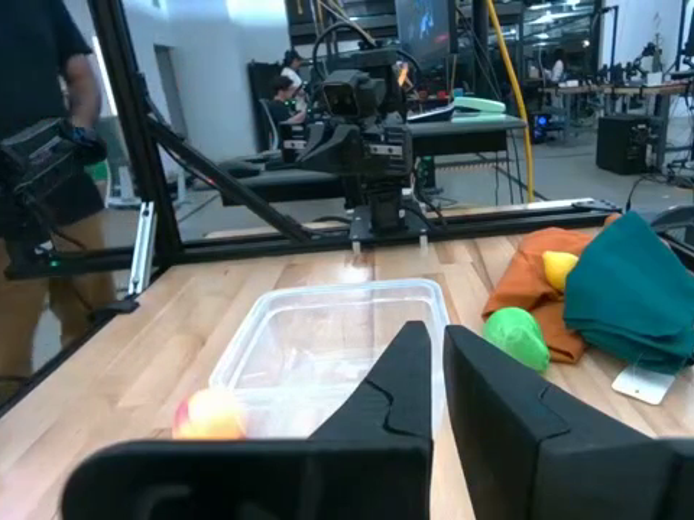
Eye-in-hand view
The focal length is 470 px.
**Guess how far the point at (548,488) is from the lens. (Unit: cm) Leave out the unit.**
5.2

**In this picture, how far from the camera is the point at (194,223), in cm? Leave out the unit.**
87.6

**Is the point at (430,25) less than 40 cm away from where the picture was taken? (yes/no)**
no

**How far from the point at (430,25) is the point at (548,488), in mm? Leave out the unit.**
1163

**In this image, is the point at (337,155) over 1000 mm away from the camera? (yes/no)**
no

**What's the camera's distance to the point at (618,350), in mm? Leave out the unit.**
373

